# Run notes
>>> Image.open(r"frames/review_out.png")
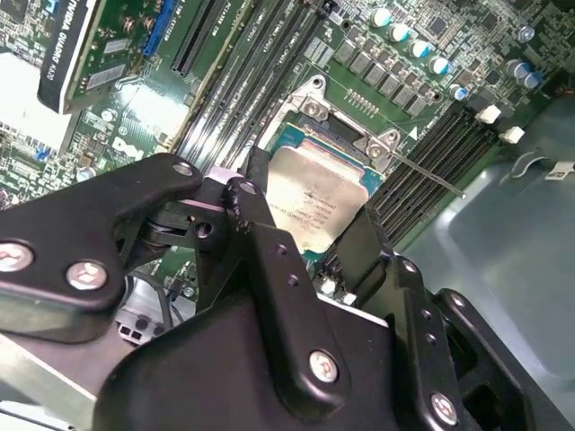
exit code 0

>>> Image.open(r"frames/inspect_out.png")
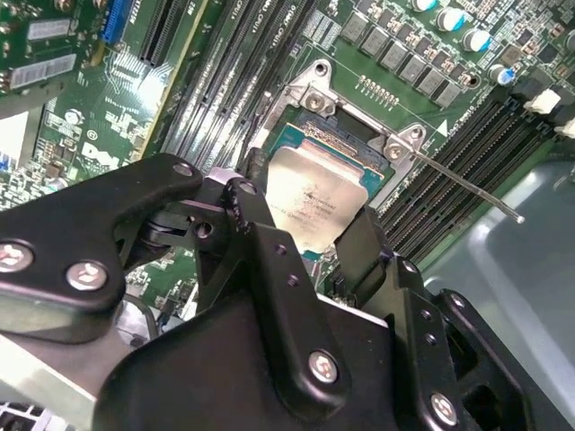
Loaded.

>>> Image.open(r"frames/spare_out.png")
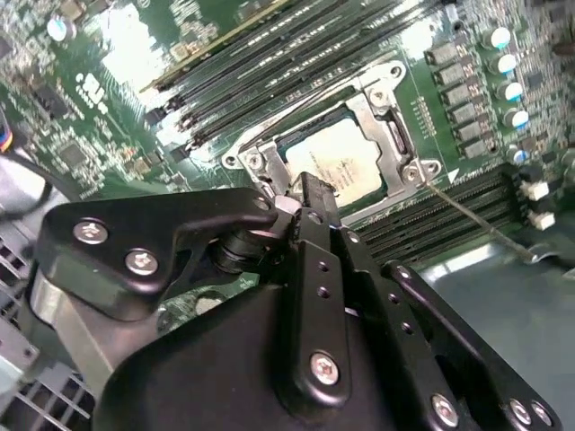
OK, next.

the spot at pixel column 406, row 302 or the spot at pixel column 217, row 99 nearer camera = spot at pixel column 406, row 302
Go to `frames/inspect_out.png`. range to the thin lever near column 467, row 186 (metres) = 0.179
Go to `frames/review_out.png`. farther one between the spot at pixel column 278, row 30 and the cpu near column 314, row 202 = spot at pixel column 278, row 30
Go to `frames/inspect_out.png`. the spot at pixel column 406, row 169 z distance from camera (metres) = 0.183
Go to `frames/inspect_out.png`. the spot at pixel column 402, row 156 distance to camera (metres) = 0.179
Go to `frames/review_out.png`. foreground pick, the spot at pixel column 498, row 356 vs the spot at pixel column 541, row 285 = spot at pixel column 498, row 356
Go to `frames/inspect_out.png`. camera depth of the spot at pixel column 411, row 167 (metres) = 0.183
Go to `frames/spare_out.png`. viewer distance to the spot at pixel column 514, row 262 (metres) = 0.203
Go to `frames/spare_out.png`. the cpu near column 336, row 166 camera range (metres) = 0.188
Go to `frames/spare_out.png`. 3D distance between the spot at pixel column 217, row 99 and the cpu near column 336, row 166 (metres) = 0.069
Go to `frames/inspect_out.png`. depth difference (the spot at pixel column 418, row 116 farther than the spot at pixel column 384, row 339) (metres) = 0.083
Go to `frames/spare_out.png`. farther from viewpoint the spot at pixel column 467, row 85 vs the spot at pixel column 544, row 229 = spot at pixel column 544, row 229
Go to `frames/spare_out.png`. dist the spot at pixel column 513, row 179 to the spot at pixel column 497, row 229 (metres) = 0.040
